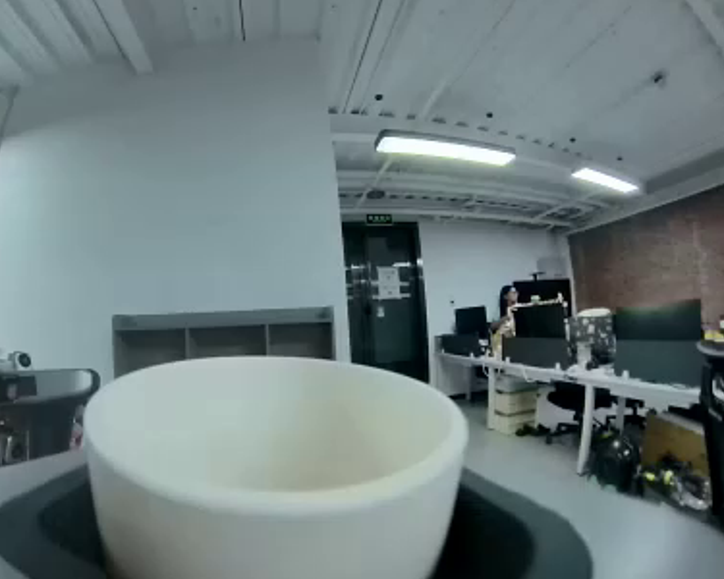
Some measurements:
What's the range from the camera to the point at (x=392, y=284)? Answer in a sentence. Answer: The camera is separated from the point at (x=392, y=284) by 174.1 in.
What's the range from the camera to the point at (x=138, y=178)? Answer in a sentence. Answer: The camera is separated from the point at (x=138, y=178) by 41.5 in.
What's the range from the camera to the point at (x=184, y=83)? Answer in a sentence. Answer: The camera is separated from the point at (x=184, y=83) by 46.3 in.
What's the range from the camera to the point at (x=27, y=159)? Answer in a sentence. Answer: The camera is separated from the point at (x=27, y=159) by 33.2 in.
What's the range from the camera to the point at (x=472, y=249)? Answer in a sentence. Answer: The camera is separated from the point at (x=472, y=249) by 189.1 in.
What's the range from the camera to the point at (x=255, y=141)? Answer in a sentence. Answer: The camera is separated from the point at (x=255, y=141) by 49.4 in.
